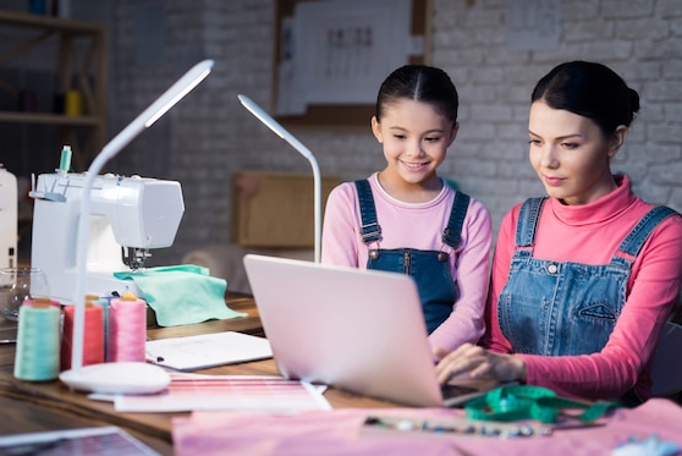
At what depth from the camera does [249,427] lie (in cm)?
137

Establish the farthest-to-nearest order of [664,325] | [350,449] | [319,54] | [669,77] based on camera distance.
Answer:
[319,54] > [669,77] > [664,325] > [350,449]

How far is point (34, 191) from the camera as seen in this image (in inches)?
94.9

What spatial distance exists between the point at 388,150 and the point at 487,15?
2.89 m

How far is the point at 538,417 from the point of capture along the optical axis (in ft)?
4.69

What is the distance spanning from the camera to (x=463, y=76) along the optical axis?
4.85m

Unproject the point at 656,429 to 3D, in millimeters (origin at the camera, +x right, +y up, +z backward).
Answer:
(432, -276, -1403)

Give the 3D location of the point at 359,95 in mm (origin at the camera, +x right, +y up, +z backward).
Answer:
(97, 675, -5225)

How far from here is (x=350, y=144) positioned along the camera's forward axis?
529 centimetres

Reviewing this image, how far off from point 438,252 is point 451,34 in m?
3.00

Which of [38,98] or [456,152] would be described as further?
[38,98]

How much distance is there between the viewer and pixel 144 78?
6.11 m

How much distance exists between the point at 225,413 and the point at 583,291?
86 centimetres

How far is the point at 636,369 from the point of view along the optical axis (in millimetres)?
1782

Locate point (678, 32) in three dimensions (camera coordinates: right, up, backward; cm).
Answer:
(138, 80, -421)

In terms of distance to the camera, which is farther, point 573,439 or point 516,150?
point 516,150

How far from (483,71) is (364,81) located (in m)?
0.68

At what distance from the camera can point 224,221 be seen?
5.76 m

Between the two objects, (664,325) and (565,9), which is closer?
(664,325)

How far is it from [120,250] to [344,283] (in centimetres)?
114

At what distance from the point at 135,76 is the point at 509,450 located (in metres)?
5.25

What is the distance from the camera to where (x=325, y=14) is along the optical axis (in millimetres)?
5340

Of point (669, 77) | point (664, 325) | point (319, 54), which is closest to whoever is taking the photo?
point (664, 325)
